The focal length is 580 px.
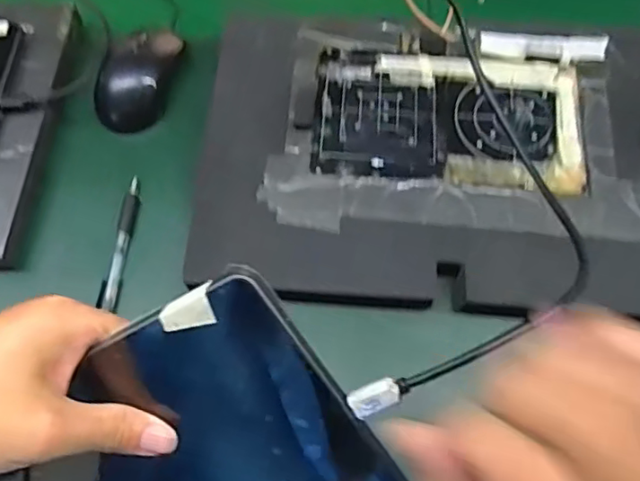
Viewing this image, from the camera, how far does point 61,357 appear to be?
25.5 centimetres

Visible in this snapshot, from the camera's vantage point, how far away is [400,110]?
480 mm

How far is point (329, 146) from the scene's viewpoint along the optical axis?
0.466 m

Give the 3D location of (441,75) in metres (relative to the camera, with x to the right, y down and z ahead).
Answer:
(0.101, -0.139, 0.493)

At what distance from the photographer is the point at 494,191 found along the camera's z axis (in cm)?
44.9

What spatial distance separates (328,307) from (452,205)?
0.121 meters

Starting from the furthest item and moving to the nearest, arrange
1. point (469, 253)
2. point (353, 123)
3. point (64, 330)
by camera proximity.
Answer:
point (353, 123) > point (469, 253) > point (64, 330)

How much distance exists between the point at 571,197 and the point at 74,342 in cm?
36.6

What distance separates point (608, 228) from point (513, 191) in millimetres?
71

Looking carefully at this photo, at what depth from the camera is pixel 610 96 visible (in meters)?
0.486

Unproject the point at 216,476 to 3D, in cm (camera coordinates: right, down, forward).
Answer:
(-7.7, 17.4, 42.5)

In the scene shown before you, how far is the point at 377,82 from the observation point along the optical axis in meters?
0.491

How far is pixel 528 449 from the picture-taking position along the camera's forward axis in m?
0.197

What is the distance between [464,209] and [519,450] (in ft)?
0.866

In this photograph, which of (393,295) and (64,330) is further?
(393,295)

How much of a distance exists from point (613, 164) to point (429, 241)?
0.156 metres

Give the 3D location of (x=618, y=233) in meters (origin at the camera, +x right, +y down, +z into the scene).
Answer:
(0.216, -0.005, 0.438)

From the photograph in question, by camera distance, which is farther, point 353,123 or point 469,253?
point 353,123

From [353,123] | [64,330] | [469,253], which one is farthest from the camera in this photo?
[353,123]

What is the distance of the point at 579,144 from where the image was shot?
464 millimetres

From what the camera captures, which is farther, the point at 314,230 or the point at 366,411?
the point at 314,230

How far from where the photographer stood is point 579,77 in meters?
0.489

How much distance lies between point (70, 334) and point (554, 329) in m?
0.202
